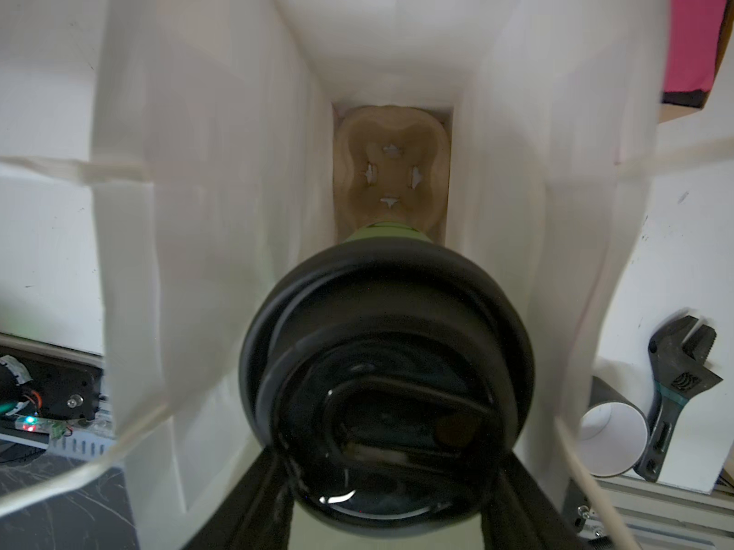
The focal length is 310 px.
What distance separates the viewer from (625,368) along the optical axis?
34.3 cm

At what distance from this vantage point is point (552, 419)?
114mm

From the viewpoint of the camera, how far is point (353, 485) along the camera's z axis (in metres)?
0.085

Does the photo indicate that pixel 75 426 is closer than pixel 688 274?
No

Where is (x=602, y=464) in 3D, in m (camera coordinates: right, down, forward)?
(0.257, 0.193, 0.323)

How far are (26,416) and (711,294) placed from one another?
78.1 centimetres

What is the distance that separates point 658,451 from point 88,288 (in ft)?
2.245

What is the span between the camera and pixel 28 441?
15.69 inches

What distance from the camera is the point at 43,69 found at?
1.072 ft

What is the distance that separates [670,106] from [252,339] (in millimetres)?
365

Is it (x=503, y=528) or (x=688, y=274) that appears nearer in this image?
(x=503, y=528)

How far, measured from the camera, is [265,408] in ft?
0.253

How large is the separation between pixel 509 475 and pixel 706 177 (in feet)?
1.369

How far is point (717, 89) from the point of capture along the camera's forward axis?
0.282 m

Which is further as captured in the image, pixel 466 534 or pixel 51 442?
pixel 51 442

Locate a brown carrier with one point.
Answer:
(392, 175)

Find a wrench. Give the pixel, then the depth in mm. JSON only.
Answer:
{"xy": [680, 380], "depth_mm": 327}

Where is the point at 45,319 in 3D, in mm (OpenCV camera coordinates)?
(-365, 47, 380)

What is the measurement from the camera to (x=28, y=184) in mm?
351

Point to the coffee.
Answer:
(388,380)
